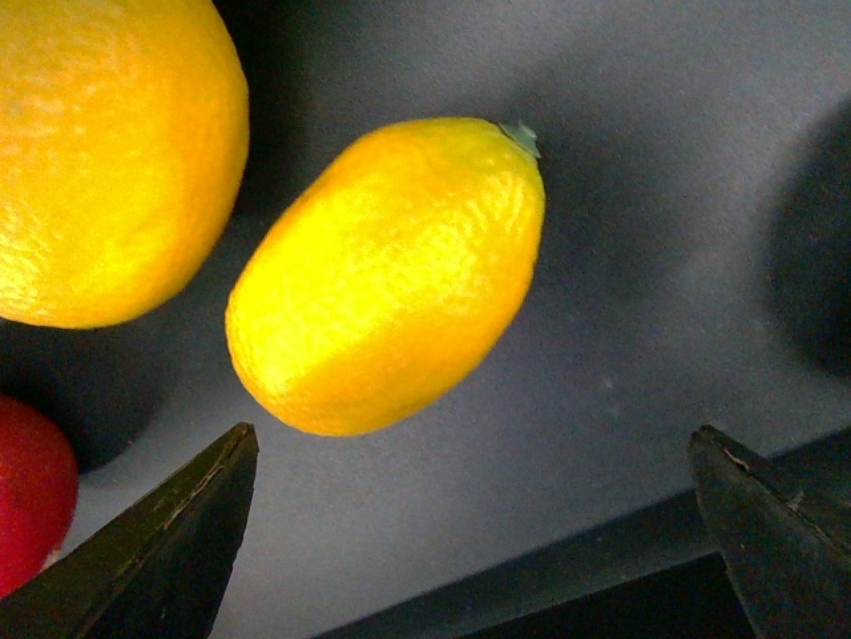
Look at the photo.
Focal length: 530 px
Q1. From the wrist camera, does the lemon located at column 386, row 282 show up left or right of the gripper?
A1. left

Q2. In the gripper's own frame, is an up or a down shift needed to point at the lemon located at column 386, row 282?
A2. up

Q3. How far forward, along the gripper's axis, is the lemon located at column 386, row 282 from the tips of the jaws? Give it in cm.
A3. approximately 0.7 cm

